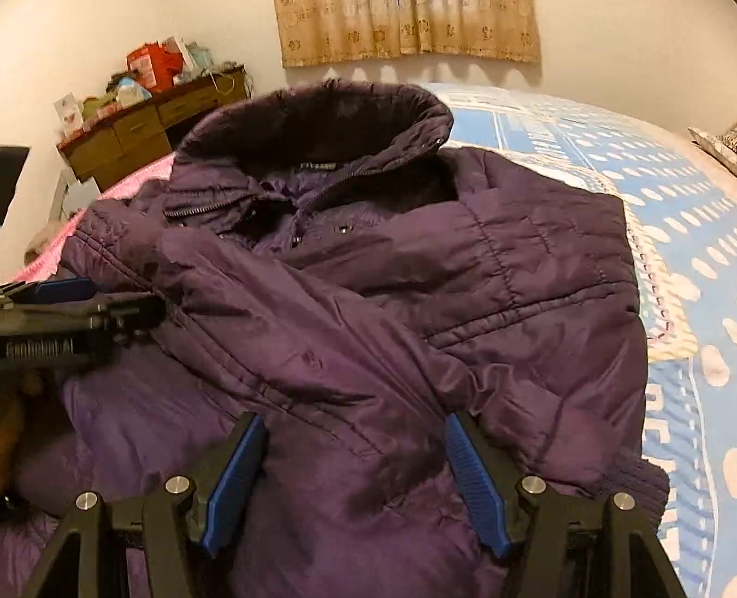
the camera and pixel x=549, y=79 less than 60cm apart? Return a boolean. false
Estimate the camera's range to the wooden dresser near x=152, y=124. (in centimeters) 120
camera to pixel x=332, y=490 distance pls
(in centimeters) 9
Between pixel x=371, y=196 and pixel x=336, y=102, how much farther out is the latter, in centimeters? 6
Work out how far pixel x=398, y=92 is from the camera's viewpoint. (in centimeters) 24
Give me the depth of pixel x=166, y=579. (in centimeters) 4
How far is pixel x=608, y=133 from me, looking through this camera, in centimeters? 49
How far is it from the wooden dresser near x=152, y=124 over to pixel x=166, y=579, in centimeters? 176
